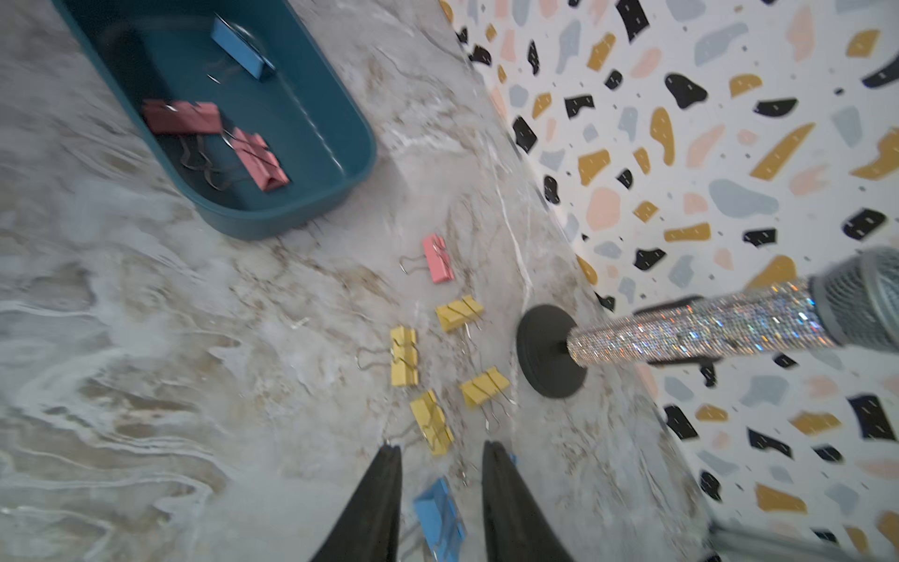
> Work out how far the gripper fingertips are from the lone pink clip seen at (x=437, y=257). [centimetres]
27.1cm.
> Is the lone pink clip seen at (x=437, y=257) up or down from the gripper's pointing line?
Down.
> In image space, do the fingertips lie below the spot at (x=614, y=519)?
No.
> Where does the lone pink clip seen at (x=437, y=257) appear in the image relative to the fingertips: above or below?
Above.
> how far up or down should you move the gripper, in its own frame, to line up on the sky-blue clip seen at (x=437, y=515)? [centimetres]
19.7cm down.
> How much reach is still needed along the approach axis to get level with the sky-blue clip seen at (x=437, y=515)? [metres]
0.092m.
